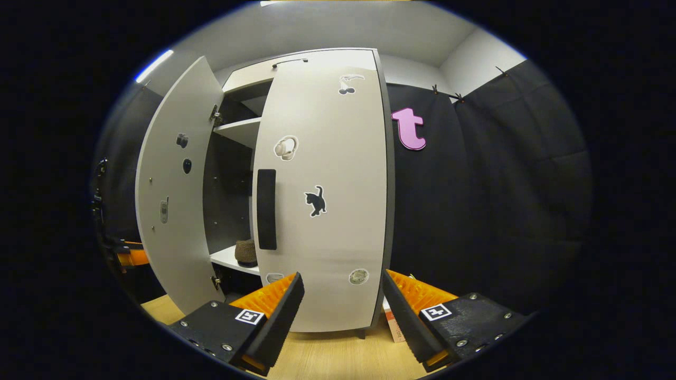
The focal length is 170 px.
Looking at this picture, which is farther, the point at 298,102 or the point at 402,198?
the point at 402,198

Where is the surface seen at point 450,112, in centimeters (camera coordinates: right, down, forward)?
(72.2, -59.9, 79.9)

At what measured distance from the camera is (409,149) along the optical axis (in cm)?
77.8

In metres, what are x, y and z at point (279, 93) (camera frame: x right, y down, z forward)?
(-0.139, -0.265, 0.311)

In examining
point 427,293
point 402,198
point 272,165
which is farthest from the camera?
point 402,198

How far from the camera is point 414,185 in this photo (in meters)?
0.76

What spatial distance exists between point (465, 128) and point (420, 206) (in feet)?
2.17

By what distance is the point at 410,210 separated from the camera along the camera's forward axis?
74.3 cm

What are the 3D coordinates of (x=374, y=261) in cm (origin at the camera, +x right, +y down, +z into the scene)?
(7.4, 15.7, 31.7)

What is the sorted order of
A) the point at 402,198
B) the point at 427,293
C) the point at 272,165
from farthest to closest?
the point at 402,198 > the point at 272,165 > the point at 427,293

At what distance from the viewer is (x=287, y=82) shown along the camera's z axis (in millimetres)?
315

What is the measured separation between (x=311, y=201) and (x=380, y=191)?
13.4 cm

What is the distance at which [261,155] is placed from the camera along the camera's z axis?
29.9 cm

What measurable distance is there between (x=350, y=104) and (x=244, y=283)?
80.2 centimetres

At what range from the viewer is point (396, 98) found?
2.712ft

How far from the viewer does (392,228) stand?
0.33 meters

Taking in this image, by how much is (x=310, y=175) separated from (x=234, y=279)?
592 mm

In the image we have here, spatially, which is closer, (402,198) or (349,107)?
(349,107)

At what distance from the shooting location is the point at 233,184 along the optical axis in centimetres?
56.1

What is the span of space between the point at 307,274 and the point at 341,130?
13.30 inches

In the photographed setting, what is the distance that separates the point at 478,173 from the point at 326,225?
0.89 m

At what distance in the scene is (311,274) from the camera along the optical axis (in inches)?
11.94

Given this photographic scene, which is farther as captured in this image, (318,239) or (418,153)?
(418,153)
